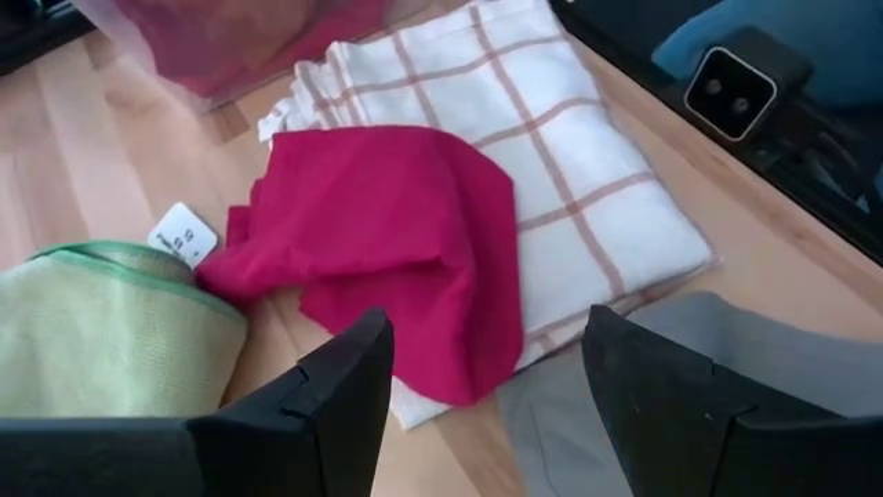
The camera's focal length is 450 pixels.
To put the green towel near (x=112, y=318) at the image centre by turning the camera, should the camera turn right or left?
left
Should the camera pan right to bring the green towel near (x=112, y=318) to the centre of the shot?
no
